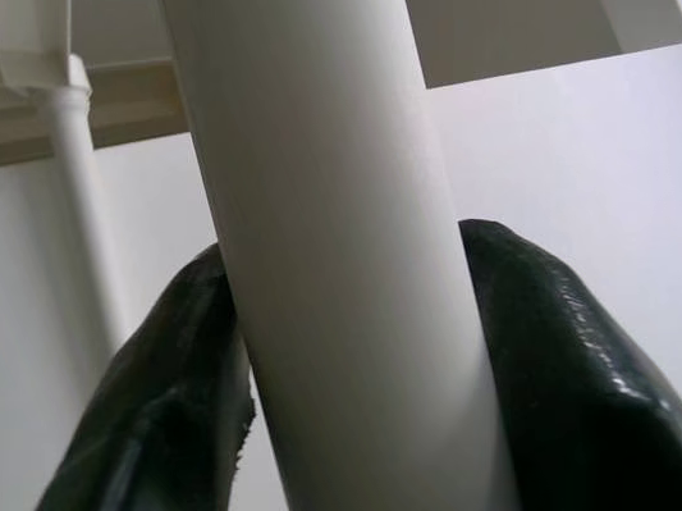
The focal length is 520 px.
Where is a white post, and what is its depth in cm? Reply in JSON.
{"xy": [300, 68], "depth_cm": 6.3}
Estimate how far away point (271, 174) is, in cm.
6.4
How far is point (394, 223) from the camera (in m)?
0.064
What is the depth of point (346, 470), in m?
0.065
